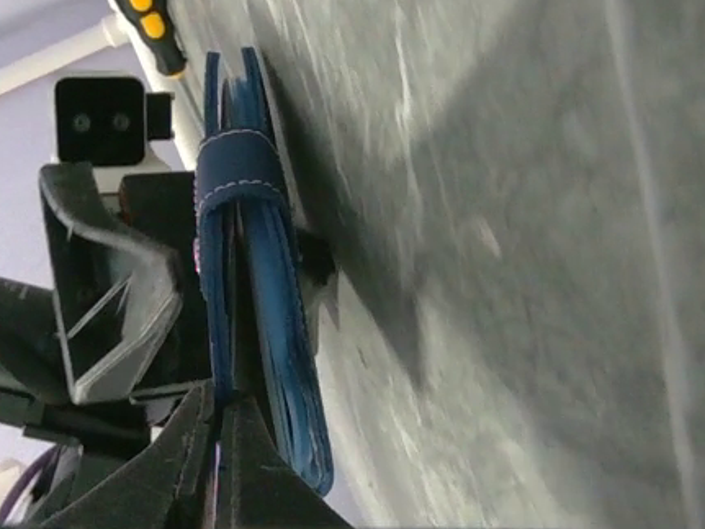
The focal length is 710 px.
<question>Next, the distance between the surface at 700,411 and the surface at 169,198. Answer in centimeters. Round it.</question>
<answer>About 27 centimetres.</answer>
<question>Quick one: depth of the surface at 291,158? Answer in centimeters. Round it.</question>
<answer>About 23 centimetres.</answer>
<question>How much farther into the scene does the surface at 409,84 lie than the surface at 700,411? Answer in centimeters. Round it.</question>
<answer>About 4 centimetres.</answer>
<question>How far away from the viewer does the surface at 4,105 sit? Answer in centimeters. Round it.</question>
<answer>About 74 centimetres.</answer>
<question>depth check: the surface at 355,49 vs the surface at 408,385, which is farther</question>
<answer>The surface at 408,385.</answer>
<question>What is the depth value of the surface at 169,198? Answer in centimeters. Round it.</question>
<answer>About 30 centimetres.</answer>
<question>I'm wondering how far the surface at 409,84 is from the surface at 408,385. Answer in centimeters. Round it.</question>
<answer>About 11 centimetres.</answer>
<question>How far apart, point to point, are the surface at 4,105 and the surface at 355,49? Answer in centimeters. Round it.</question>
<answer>About 74 centimetres.</answer>
